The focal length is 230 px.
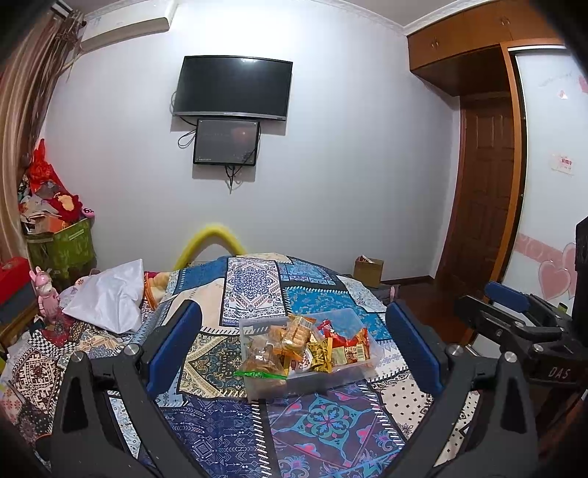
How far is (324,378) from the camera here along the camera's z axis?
33.4 cm

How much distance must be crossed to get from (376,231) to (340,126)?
0.874 metres

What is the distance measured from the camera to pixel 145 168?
47.37 inches

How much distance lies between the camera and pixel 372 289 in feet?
4.897

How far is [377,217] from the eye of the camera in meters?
1.736

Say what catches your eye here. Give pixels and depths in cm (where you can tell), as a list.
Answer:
- dark television (233, 86): 113.2 cm
- white pillow (108, 298): 64.2 cm
- yellow foam arch (210, 232): 141.9 cm
- patchwork bedspread (254, 291): 63.3 cm
- green strip (259, 374): 29.0 cm
- clear plastic box (340, 371)

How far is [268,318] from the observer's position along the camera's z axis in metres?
0.532

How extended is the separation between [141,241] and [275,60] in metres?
1.518

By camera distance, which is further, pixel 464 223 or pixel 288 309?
pixel 464 223

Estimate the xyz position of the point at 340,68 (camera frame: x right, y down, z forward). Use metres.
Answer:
(0.333, -1.243, 1.299)

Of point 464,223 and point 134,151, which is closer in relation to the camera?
point 134,151

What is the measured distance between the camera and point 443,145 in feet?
5.577

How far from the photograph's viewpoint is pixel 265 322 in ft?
1.715

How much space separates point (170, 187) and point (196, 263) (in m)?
0.546

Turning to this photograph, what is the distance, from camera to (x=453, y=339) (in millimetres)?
1303

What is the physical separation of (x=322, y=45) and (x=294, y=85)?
44.2 cm

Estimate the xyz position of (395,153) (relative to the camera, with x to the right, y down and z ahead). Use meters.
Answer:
(0.815, -0.679, 1.606)
